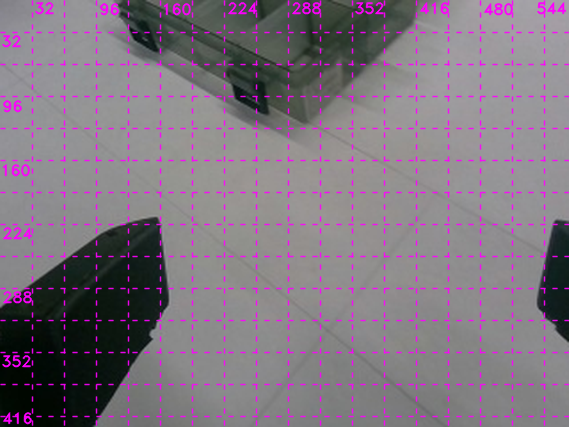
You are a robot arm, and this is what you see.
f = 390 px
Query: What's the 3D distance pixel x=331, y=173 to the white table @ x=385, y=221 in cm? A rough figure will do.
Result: 4cm
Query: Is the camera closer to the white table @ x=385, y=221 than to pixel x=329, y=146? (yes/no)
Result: yes
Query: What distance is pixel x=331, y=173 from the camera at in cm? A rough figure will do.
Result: 22cm
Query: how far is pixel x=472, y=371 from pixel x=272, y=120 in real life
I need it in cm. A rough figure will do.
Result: 18cm
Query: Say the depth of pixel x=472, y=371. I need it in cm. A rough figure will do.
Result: 16cm
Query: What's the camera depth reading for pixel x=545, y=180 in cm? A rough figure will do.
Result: 19cm
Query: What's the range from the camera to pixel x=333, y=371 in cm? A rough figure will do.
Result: 17cm
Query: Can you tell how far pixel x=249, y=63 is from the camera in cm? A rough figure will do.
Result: 22cm
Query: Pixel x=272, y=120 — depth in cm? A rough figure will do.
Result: 25cm
